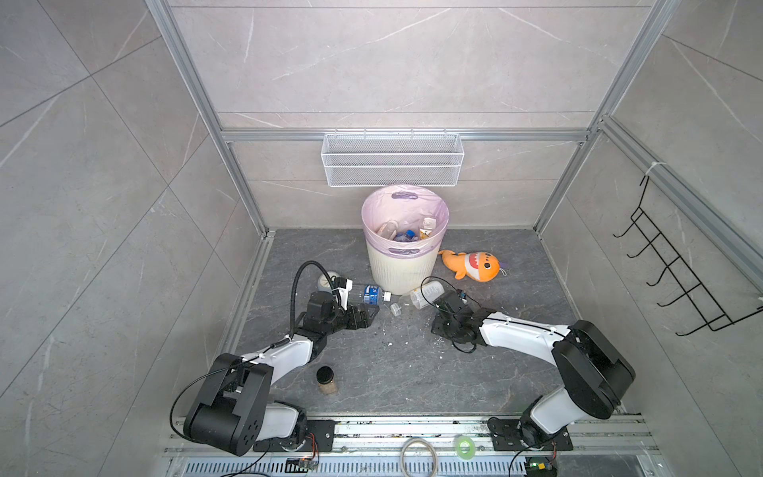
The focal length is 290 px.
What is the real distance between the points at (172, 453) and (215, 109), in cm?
95.8
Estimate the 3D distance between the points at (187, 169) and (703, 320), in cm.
128.8
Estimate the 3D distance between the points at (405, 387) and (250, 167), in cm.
90.7
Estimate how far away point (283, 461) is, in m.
0.722
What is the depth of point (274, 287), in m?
1.048
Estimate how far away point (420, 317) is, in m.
0.970
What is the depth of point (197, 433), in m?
0.423
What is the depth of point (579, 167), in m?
1.008
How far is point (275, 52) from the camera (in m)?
0.770
